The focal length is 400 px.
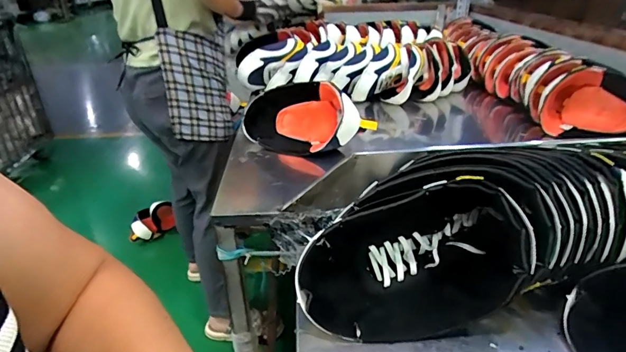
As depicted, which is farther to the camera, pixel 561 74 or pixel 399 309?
pixel 561 74

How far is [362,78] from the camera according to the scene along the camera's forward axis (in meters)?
1.017

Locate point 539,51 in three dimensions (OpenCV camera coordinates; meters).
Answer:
(0.520, -0.288, 0.919)

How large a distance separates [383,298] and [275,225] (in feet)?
0.722

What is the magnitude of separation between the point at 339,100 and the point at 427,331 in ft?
1.543

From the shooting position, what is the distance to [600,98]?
768 mm

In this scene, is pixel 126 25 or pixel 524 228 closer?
pixel 524 228

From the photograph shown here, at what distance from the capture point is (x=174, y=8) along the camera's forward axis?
1008 mm

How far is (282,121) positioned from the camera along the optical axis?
82.0 cm

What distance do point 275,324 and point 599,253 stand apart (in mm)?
1175

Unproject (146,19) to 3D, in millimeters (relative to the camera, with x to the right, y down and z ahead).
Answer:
(-432, -407, 1037)

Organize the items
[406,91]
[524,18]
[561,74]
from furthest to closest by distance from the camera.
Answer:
[524,18] → [406,91] → [561,74]

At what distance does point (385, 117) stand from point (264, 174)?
409 mm

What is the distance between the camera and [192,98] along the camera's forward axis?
1.079 m

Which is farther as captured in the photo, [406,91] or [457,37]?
[457,37]

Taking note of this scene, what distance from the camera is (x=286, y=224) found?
0.583 metres

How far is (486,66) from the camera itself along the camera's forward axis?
1.094 m

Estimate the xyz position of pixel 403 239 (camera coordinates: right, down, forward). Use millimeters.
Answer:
(99, 69, 435)

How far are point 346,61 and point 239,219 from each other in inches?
23.51

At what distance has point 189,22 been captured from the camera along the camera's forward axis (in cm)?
103.5

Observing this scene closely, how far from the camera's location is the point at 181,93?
1.067 meters

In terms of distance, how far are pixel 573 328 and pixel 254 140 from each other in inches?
23.39

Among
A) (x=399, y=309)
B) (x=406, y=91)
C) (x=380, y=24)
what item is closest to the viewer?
(x=399, y=309)
